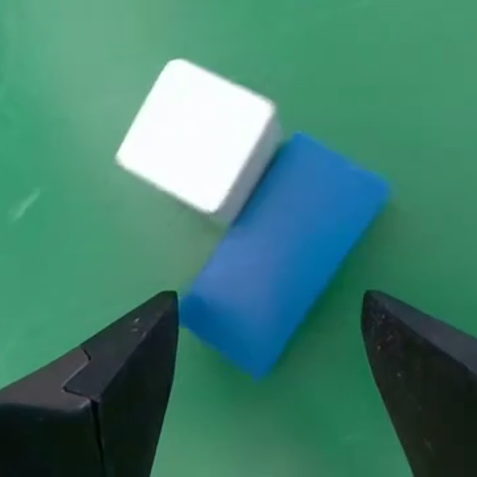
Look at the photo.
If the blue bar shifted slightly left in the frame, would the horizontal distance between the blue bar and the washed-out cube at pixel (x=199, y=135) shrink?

yes

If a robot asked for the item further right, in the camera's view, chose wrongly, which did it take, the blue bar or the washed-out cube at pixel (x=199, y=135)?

the washed-out cube

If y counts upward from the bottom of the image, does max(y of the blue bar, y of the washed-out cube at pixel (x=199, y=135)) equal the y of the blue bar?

no

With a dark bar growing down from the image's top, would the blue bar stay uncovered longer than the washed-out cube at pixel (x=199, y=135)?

yes

